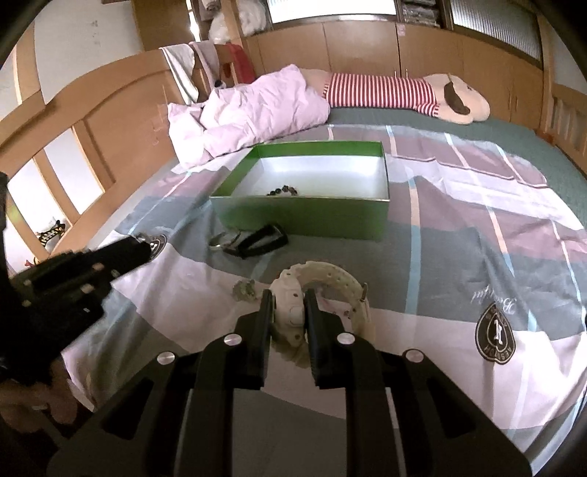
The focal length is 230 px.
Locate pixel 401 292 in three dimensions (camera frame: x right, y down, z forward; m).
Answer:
(0.137, 0.065, 0.249)

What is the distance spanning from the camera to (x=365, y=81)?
803mm

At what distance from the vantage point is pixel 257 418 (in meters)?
0.175

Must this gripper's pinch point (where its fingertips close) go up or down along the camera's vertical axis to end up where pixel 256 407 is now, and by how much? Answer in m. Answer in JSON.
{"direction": "down", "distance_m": 0.137}

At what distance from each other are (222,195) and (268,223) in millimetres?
104

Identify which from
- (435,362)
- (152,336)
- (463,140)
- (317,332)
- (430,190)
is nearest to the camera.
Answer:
(317,332)

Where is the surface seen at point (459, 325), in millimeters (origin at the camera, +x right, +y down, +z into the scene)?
(199, 101, 197)

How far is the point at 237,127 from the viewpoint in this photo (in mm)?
621

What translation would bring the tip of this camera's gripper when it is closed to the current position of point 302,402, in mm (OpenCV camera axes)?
(11, 127, 53)

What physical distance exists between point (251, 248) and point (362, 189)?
0.773ft

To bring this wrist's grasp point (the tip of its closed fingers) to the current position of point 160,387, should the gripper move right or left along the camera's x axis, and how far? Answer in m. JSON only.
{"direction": "left", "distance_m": 0.039}

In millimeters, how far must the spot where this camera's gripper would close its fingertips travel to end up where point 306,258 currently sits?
189

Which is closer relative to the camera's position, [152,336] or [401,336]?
[401,336]

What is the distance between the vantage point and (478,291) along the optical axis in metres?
0.213

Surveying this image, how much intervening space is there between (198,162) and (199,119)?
0.184m

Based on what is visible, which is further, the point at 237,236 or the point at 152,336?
the point at 237,236

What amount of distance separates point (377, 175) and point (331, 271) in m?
0.343

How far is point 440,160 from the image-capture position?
44.5 centimetres

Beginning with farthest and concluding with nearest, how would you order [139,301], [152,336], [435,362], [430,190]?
1. [430,190]
2. [139,301]
3. [152,336]
4. [435,362]

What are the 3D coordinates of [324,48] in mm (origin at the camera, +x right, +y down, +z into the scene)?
(179, -1009, 873)

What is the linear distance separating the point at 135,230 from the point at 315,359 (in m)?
0.562

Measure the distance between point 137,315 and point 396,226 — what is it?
428 millimetres

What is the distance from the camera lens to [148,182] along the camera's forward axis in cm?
61.5

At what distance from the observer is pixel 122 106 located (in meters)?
0.454

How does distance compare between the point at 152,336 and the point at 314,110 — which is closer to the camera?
the point at 152,336

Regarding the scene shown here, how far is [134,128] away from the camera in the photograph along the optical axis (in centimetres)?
52.6

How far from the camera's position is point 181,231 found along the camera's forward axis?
396 mm
